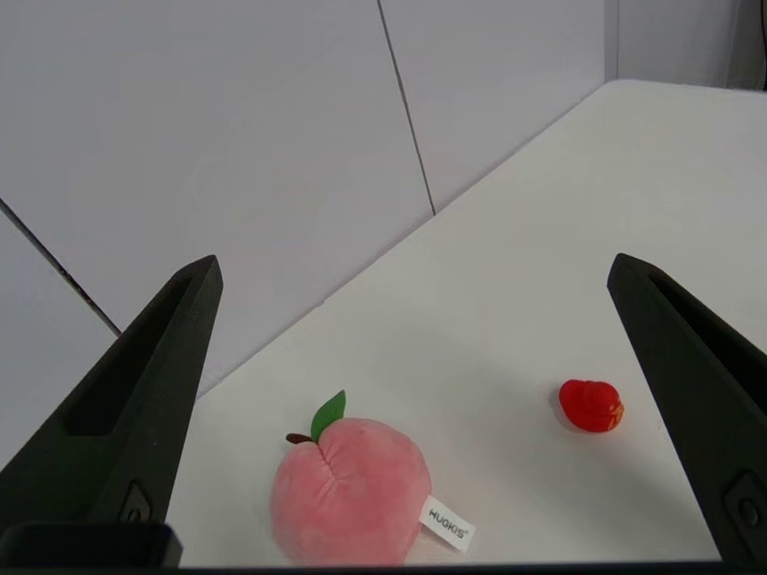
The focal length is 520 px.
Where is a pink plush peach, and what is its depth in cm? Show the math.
Pixel: (352, 485)
Edges: (280, 465), (421, 508)
Size in the image = √((421 - 280)² + (508 - 465)²) = 147 px
Physical size ≈ 10.8 cm
Depth = focal length · physical size / size in the image = 520 · 10.8 / 147 = 38.2 cm
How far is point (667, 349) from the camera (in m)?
0.098
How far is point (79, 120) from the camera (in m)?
0.416
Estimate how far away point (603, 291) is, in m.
0.531
